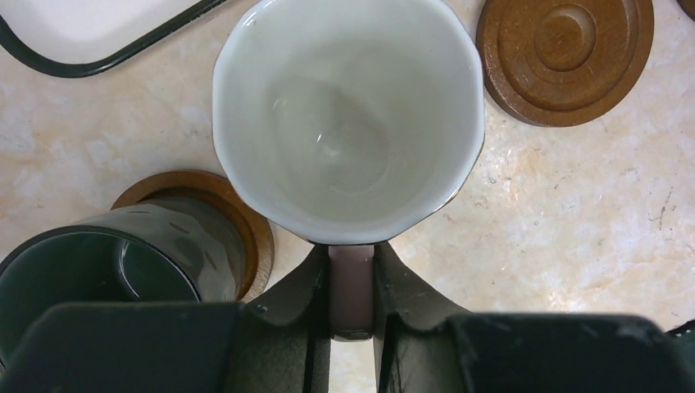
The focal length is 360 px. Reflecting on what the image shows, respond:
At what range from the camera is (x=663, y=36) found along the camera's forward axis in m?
0.232

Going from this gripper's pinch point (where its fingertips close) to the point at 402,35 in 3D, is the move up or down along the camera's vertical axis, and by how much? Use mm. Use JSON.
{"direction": "up", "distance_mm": 72}

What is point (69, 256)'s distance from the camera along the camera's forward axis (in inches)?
6.62

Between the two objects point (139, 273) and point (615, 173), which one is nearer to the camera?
point (139, 273)

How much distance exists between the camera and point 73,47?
208 mm

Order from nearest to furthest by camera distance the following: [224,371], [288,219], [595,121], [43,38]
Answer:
[224,371], [288,219], [43,38], [595,121]

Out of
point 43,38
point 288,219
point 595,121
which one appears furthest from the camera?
point 595,121

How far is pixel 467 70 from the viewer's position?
0.107 m

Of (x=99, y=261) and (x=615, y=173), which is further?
(x=615, y=173)

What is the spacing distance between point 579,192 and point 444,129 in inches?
7.01

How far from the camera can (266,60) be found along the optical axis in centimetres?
11.1

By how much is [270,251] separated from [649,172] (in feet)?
0.890

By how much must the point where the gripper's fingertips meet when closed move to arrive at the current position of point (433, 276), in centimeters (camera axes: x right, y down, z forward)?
(5.8, 3.8, 10.5)

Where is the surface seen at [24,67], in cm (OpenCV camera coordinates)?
(-19.9, -7.8, 21.3)

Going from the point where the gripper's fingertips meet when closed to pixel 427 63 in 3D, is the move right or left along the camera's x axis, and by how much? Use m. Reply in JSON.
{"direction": "right", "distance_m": 0.025}

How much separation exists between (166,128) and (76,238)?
0.088 m

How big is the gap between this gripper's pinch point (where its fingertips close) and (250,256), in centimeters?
10.5

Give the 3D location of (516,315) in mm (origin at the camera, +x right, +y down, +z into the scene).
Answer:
(15, 11, 33)

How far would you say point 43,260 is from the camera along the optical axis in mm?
152

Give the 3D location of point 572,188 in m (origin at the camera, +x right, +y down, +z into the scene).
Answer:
(0.154, -0.005, 0.248)

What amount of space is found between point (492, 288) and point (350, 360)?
0.117 meters

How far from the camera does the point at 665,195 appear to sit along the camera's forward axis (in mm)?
253

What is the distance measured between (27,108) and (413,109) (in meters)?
0.239

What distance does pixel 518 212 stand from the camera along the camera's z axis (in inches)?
9.79

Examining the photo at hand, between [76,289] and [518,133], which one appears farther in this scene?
[518,133]

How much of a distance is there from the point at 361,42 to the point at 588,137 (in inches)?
7.84

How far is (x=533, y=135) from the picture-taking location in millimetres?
239
